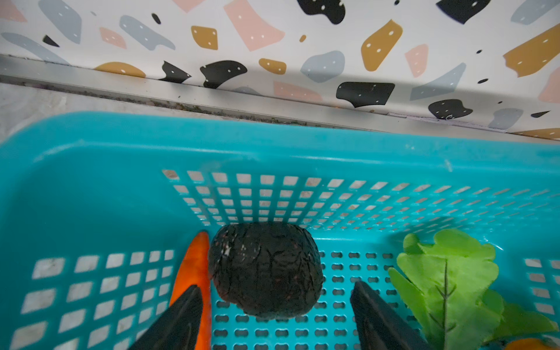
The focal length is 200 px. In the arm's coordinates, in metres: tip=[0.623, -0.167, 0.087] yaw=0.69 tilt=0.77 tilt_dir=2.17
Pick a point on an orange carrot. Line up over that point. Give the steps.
Orange carrot: at (193, 270)
Spot straight below the gripper: (272, 292)
Offset right in the picture ≈ -0.053 m
Offset up in the picture ≈ 0.008 m
Picture right, in the arm's axes = (cos(yaw), sin(yaw)) = (cos(0.69), sin(0.69)) = (0.771, 0.637)
Picture up, in the arm's axes = (-sin(yaw), cos(yaw)) = (-0.637, 0.771)
Move = offset right * picture right + offset up * picture up = -0.053 * (0.771, 0.637) + 0.008 * (-0.637, 0.771) = (-0.046, -0.028) m
Target = tip + move = (0.623, -0.167) + (-0.046, -0.028) = (0.577, -0.195) m
Length of the move = sqrt((-0.046)^2 + (-0.028)^2) = 0.054 m
Lined up before moving (within 0.02 m)? 0.054 >= 0.02, so no
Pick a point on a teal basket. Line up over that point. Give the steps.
Teal basket: at (113, 185)
Spot straight below the gripper: (272, 292)
Offset right in the picture ≈ -0.072 m
Offset up in the picture ≈ 0.046 m
Picture right, in the arm's axes = (cos(yaw), sin(yaw)) = (cos(0.69), sin(0.69)) = (0.771, 0.637)
Picture up, in the arm's axes = (-sin(yaw), cos(yaw)) = (-0.637, 0.771)
Move = offset right * picture right + offset up * picture up = -0.072 * (0.771, 0.637) + 0.046 * (-0.637, 0.771) = (-0.085, -0.010) m
Target = tip + move = (0.623, -0.167) + (-0.085, -0.010) = (0.538, -0.177) m
Length of the move = sqrt((-0.085)^2 + (-0.010)^2) = 0.086 m
Lined up before moving (within 0.02 m)? 0.086 >= 0.02, so no
